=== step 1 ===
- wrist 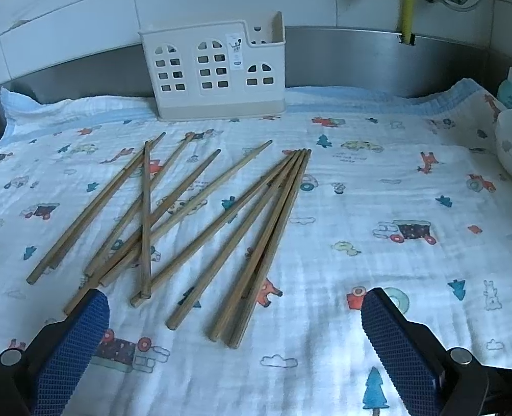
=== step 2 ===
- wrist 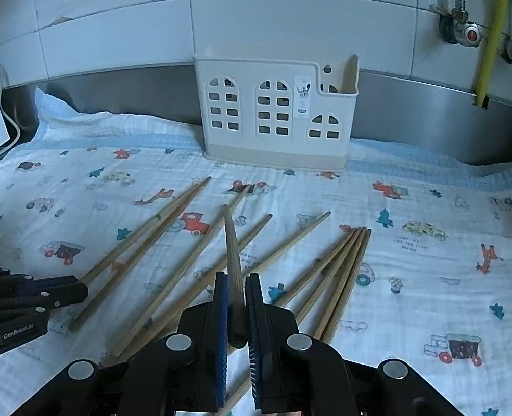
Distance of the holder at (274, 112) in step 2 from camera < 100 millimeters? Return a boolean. False
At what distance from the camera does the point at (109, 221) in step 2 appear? 320 millimeters
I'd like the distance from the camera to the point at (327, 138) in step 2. 368 millimeters
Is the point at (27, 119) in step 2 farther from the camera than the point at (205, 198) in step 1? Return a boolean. True
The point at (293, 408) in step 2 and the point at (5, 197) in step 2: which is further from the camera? The point at (5, 197) in step 2
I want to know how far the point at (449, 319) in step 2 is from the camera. 219 millimeters
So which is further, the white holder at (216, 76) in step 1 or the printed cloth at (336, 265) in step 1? The white holder
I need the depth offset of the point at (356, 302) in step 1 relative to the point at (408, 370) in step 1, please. 130 millimeters
